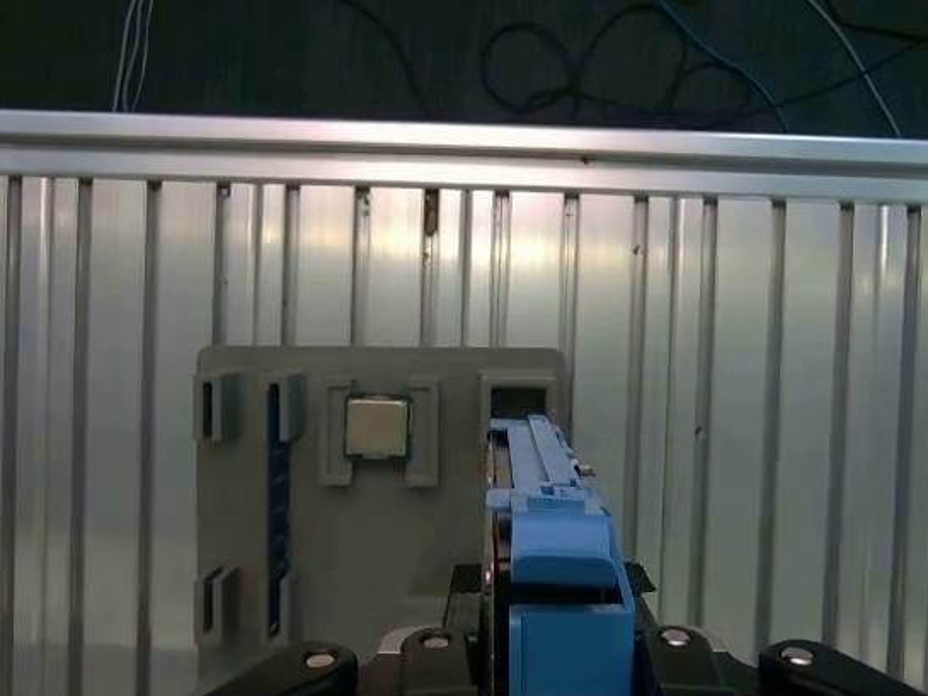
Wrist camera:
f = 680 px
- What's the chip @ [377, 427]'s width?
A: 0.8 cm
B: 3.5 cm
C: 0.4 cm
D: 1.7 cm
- B
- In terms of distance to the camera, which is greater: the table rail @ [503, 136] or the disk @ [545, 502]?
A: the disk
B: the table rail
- B
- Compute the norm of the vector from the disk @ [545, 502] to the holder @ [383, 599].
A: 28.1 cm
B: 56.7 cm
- A
